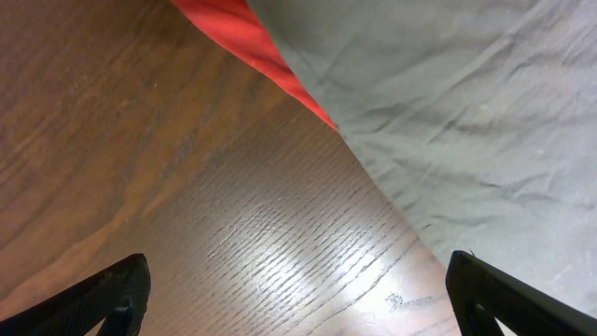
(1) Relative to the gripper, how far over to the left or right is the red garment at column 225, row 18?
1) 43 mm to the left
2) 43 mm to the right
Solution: 1
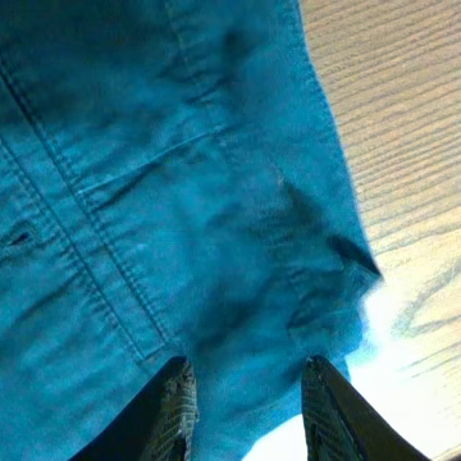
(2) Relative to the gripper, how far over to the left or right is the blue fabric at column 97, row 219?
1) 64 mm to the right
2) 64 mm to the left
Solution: 2
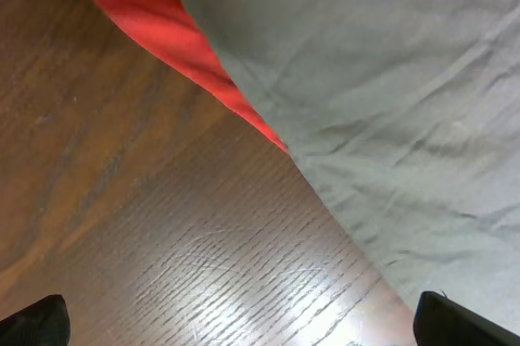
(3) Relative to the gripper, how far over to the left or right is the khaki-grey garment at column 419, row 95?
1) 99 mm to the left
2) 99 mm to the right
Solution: 2
